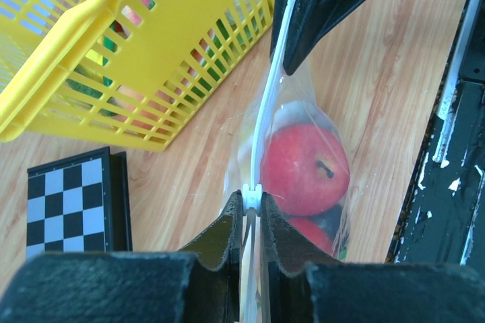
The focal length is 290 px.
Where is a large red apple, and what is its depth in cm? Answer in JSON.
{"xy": [304, 168], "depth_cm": 20.8}
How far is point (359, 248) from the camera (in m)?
0.346
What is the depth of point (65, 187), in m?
0.435
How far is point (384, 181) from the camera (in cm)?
35.2
